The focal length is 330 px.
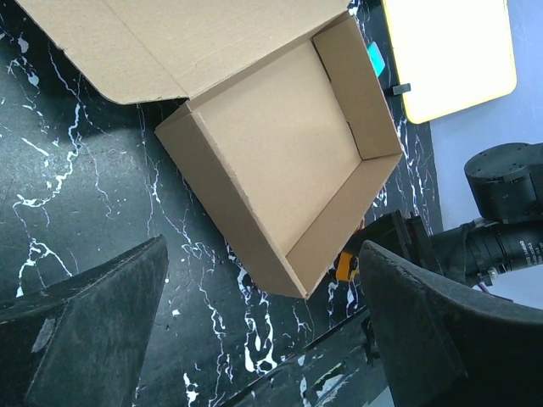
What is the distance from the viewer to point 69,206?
226 mm

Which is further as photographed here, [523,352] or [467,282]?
[467,282]

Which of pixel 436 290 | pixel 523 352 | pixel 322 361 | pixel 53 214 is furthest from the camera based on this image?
pixel 322 361

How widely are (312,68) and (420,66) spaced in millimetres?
224

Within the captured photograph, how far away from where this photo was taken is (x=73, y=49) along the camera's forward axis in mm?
179

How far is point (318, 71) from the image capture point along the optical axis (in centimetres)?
42.1

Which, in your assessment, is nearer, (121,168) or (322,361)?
(121,168)

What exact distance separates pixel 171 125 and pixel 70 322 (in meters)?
0.194

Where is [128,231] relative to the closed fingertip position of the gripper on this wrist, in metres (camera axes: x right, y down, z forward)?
(-0.102, 0.000, 0.103)

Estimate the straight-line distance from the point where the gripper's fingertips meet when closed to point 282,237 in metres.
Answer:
0.213

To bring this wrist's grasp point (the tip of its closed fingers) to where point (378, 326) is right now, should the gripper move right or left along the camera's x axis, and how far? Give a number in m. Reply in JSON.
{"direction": "right", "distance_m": 0.043}

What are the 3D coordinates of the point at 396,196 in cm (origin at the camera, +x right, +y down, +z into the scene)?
(21.6, -1.6, 54.6)

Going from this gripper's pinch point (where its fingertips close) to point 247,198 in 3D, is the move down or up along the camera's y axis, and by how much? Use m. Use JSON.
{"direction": "up", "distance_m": 0.024}

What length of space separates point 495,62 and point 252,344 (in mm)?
579

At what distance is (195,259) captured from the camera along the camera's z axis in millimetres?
289

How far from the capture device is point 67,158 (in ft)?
0.745

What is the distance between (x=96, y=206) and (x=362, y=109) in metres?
0.338

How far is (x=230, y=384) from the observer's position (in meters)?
0.306

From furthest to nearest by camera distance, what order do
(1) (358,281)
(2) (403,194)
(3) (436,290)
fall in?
(2) (403,194), (1) (358,281), (3) (436,290)

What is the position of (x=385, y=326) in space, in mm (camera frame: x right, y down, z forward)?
(41, 42, 114)

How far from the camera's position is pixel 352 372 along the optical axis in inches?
17.11

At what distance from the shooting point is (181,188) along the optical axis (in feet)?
0.932

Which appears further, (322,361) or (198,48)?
(322,361)

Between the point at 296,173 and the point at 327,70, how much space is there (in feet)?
0.496

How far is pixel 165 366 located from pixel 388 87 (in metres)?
0.508

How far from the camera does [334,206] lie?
0.403 metres

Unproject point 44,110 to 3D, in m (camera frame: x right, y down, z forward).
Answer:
(-0.147, -0.064, 0.219)
